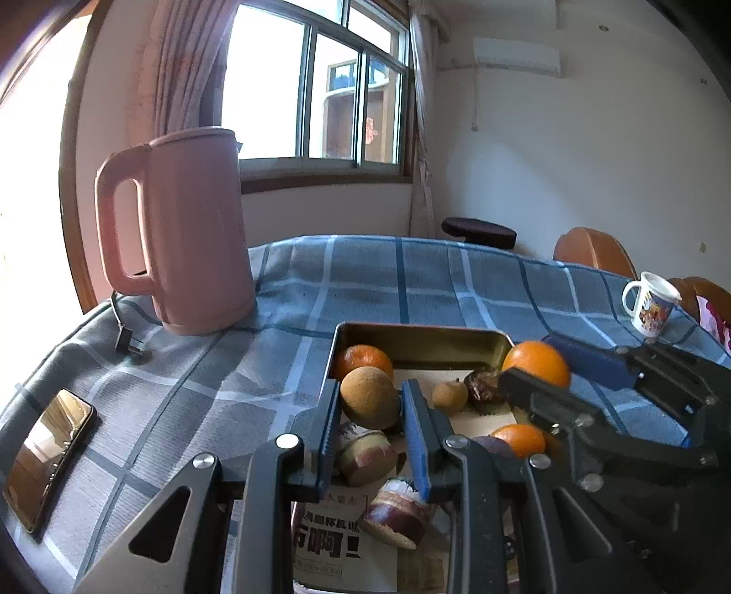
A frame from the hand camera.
Operator: How long would a straight line from the orange at (539,359) to the round brown fruit at (371,403) be? Round it.
Robot: ~8cm
Operator: how wide would u say the round brown fruit at (371,403) is
Round it.
Robot: ~2cm
Operator: How far is the small brown fruit at (450,395) from me, looking through this camera? Round it.
Robot: ~19cm
Operator: Where along the depth axis is the round brown fruit at (371,403), counting from the camera? Round it.
Robot: ~10cm
Operator: Give me the range from the camera to the orange at (539,359). Round it.
Robot: ~11cm
